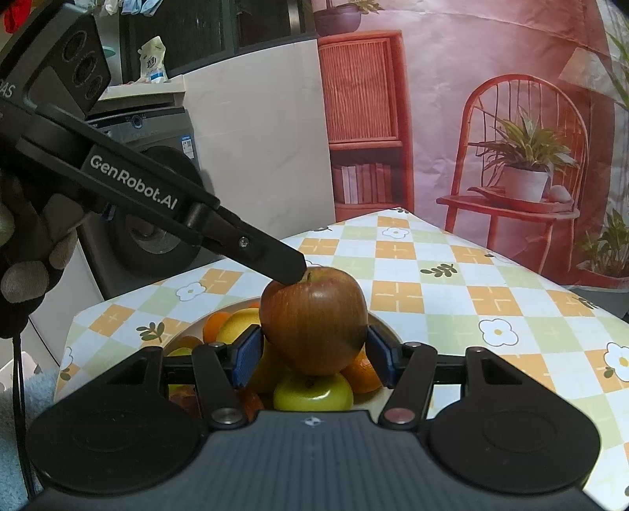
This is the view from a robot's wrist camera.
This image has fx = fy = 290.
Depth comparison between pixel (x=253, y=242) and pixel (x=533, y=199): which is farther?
pixel (x=533, y=199)
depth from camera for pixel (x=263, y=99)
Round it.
0.97 m
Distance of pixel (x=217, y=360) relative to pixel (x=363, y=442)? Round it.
0.05 m
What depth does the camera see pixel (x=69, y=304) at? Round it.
0.66 m
